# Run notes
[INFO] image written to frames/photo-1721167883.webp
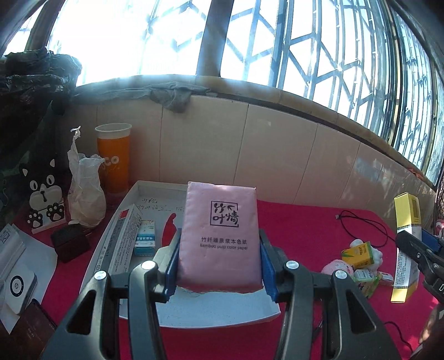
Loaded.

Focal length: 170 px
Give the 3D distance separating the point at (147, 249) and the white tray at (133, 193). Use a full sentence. The segment joining the point at (147, 249) and the white tray at (133, 193) has a length of 16 cm.
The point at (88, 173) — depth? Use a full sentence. The depth at the point at (88, 173) is 23 cm.
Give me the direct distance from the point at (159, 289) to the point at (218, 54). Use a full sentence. Going straight from the point at (159, 289) to the point at (218, 54) covers 55 cm.
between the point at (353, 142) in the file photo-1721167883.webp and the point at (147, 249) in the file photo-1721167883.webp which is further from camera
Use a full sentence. Given the point at (353, 142) in the file photo-1721167883.webp and the point at (147, 249) in the file photo-1721167883.webp, the farther one from the lens is the point at (353, 142) in the file photo-1721167883.webp.
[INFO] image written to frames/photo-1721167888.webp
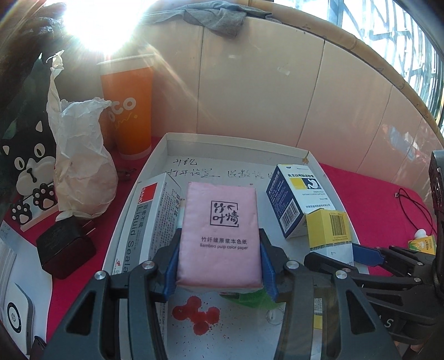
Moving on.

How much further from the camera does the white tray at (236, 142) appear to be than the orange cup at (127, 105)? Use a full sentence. The white tray at (236, 142) is more remote from the camera than the orange cup at (127, 105) by 8 cm.
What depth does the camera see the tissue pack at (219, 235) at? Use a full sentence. In camera coordinates, the tissue pack at (219, 235) has a depth of 10 cm.
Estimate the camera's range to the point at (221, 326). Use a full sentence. From the viewpoint of this photo, the point at (221, 326) is 11 cm away.
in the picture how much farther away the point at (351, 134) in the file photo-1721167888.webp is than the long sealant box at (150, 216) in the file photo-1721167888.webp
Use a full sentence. Relative to the long sealant box at (150, 216) in the file photo-1721167888.webp, the point at (351, 134) in the file photo-1721167888.webp is further back by 14 cm.
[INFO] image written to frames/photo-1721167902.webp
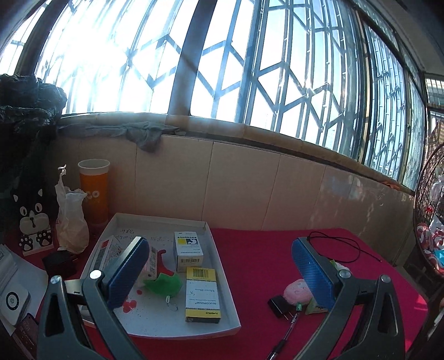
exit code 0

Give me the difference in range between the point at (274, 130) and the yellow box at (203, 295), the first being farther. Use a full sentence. The point at (274, 130) sits deeper in the scene than the yellow box at (203, 295), by 43 cm.
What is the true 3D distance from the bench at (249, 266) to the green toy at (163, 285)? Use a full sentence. A straight line from the bench at (249, 266) to the green toy at (163, 285) would be 21 cm long.
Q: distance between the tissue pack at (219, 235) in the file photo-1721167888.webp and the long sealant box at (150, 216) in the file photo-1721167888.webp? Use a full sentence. From the tissue pack at (219, 235) in the file photo-1721167888.webp to the long sealant box at (150, 216) in the file photo-1721167888.webp it is 7 cm.
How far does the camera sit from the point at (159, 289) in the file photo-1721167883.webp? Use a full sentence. The depth at the point at (159, 289) in the file photo-1721167883.webp is 7 cm.
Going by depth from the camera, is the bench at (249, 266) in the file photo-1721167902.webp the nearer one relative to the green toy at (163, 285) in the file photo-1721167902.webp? No
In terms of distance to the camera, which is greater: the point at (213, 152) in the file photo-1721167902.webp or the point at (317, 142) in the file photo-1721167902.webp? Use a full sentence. From the camera's viewpoint, the farther of the point at (213, 152) in the file photo-1721167902.webp and the point at (317, 142) in the file photo-1721167902.webp is the point at (317, 142) in the file photo-1721167902.webp.
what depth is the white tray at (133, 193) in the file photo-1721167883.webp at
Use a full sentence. The range from the camera to the white tray at (133, 193) in the file photo-1721167883.webp is 35 cm.
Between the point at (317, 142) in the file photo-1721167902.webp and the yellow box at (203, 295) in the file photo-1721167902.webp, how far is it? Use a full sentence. The 3D distance between the yellow box at (203, 295) in the file photo-1721167902.webp and the point at (317, 142) in the file photo-1721167902.webp comes to 81 cm.
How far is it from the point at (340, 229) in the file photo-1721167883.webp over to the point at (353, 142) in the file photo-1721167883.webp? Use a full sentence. The Euclidean distance from the point at (340, 229) in the file photo-1721167883.webp to the point at (353, 142) in the file photo-1721167883.webp measures 28 cm.
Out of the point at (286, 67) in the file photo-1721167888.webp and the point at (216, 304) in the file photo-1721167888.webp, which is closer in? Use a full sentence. Looking at the point at (286, 67) in the file photo-1721167888.webp and the point at (216, 304) in the file photo-1721167888.webp, the camera sits closer to the point at (216, 304) in the file photo-1721167888.webp.
